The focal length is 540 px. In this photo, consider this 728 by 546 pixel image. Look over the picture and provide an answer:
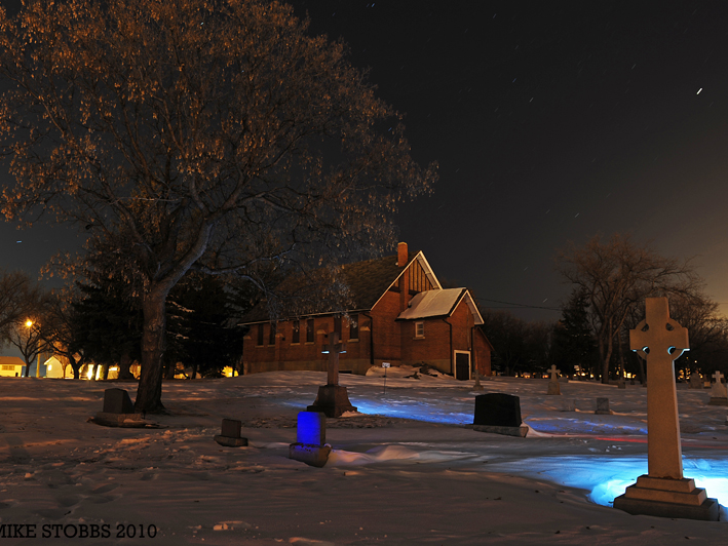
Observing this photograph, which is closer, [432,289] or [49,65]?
[49,65]

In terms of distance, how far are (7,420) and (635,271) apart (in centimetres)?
4727

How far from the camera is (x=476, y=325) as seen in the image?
4273 cm

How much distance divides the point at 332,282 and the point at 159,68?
840 centimetres

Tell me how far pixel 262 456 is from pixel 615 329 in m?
47.2

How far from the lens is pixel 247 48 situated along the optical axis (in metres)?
15.7

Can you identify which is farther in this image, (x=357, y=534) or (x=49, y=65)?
(x=49, y=65)

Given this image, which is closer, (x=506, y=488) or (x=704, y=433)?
(x=506, y=488)

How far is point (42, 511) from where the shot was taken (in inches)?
187

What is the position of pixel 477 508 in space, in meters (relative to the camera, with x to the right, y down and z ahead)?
(1.13, 2.34, 5.32)

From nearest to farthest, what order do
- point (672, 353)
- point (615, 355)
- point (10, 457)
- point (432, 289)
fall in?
point (672, 353) < point (10, 457) < point (432, 289) < point (615, 355)

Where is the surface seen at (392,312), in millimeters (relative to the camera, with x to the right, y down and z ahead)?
(2257, 3107, 42006)

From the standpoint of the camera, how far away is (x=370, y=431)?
13678 mm

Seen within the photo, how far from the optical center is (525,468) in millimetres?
7612

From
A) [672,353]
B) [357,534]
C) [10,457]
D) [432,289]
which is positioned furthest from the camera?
[432,289]

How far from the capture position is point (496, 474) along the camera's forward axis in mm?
7177

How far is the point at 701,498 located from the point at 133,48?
1620 cm

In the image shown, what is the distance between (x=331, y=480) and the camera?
691 cm

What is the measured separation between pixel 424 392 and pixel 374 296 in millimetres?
15416

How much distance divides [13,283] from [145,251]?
4387 cm

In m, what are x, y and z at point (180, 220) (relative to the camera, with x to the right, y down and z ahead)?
(-5.86, -1.68, 17.17)

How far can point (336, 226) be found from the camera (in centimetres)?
1695

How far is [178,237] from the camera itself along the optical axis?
18.9 m
